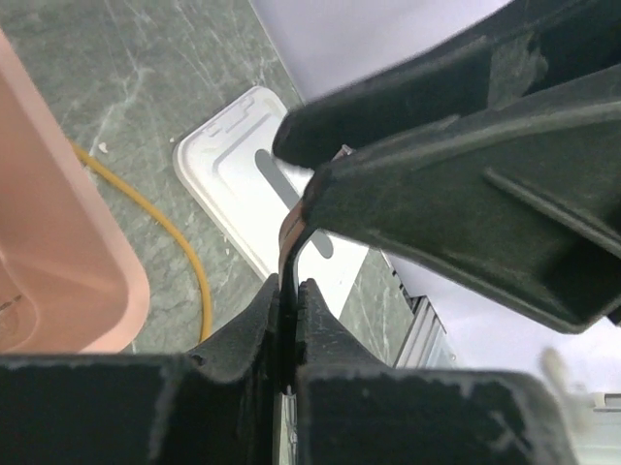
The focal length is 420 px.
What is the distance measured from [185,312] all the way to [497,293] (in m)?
0.343

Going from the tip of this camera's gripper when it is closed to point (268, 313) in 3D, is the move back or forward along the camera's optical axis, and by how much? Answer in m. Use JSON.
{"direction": "back", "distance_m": 0.045}

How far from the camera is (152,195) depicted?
15.71 inches

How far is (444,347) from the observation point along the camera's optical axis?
0.791m

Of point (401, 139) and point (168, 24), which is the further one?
point (168, 24)

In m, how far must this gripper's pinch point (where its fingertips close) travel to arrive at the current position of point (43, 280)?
0.186

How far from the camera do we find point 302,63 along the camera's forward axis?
0.676 meters

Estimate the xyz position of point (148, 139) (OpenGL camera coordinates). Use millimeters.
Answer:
(-159, 92, -412)

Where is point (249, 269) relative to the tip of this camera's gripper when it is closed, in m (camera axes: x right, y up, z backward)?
(-0.062, -0.023, -0.320)

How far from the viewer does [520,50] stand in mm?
98

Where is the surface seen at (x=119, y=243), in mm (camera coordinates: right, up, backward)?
(-96, -6, -211)

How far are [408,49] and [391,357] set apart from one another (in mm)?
457

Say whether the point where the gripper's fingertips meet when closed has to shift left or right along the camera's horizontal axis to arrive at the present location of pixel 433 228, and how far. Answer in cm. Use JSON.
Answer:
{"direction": "right", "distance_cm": 3.0}

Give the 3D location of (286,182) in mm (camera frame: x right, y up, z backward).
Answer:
(-30, 63, -534)

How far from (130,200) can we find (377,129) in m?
0.333

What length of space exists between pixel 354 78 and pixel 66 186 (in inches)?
20.83

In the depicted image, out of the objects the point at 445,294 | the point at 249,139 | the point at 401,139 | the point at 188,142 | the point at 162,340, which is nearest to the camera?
the point at 401,139

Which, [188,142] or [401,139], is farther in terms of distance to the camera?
[188,142]

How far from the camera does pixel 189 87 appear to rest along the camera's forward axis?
0.472 meters

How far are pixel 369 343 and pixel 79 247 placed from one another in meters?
0.470

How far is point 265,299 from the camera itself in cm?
11.6

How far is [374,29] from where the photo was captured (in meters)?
0.601

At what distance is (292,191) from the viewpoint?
1.764ft

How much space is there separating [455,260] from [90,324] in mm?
197

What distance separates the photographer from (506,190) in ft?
0.267

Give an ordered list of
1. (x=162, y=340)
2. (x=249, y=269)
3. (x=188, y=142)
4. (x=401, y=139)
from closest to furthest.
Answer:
(x=401, y=139) < (x=162, y=340) < (x=188, y=142) < (x=249, y=269)

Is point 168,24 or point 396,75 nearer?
point 396,75
